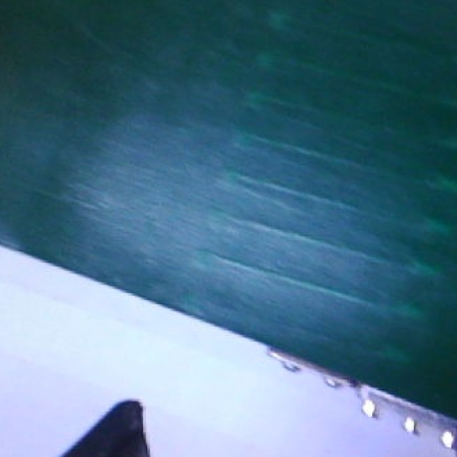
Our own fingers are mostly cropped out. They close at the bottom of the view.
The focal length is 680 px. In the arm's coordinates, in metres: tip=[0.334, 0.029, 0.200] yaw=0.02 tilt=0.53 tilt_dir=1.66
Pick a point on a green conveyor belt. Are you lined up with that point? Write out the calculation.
Green conveyor belt: pixel (382, 159)
Spot straight below the gripper: (329, 406)
Offset right in the image ≈ 0.023 m
Offset up in the image ≈ 0.087 m
Image right, in the arm's axes = (cos(yaw), sin(yaw)) = (cos(0.02), sin(0.02)) = (1.000, 0.020)
Image up, in the arm's axes = (-sin(yaw), cos(yaw)) = (-0.020, 1.000)
Move = offset right × image right + offset up × image up = 0.023 × (1.000, 0.020) + 0.087 × (-0.020, 1.000) = (0.021, 0.087) m
Target = tip + move = (0.334, 0.029) + (0.021, 0.087) = (0.355, 0.116) m
Length of the move = √(0.021² + 0.087²) = 0.089 m
Lined up (within 0.02 m)? 0.089 ≥ 0.02, so no
